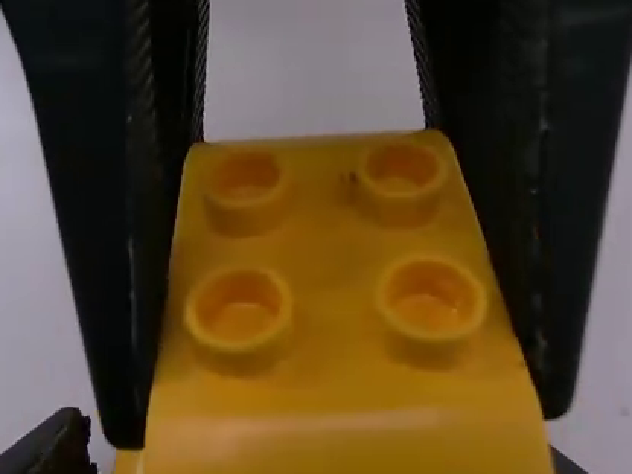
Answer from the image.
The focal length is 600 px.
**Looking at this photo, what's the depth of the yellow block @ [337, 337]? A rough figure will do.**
0.05 m

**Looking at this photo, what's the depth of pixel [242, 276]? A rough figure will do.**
0.06 m

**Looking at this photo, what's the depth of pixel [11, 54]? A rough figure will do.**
0.21 m

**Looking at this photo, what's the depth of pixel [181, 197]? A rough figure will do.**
0.07 m

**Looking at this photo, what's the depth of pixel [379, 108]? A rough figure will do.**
0.19 m

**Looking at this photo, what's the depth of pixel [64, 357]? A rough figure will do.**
0.13 m

